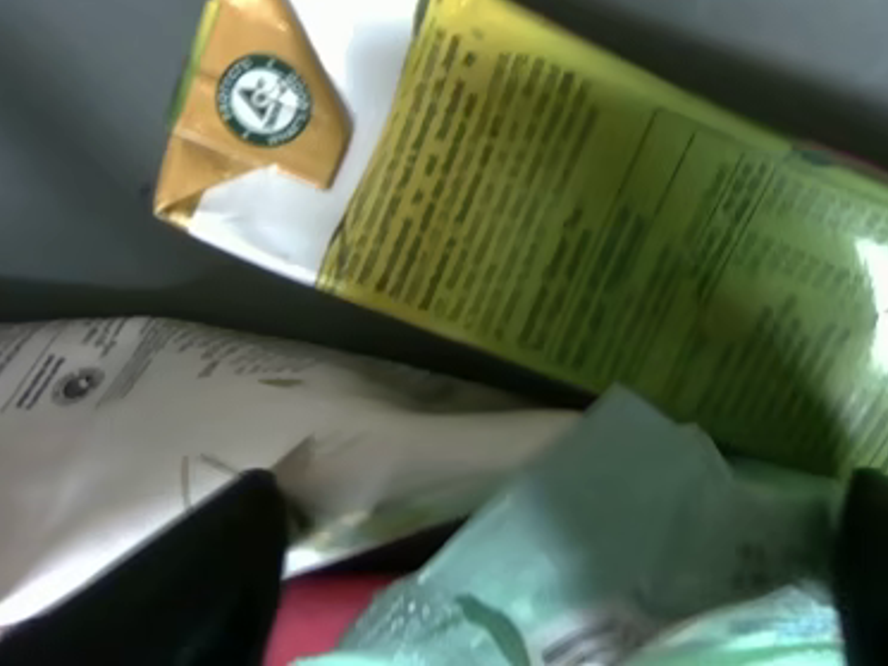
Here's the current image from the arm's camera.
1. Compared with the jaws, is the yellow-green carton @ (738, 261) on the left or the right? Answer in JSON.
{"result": "right"}
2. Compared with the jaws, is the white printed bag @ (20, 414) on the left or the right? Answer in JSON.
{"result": "left"}
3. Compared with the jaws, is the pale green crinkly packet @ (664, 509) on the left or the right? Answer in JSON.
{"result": "right"}
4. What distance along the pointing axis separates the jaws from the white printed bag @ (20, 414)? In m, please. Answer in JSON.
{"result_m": 0.028}
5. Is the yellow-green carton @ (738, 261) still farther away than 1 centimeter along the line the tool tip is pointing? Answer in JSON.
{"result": true}
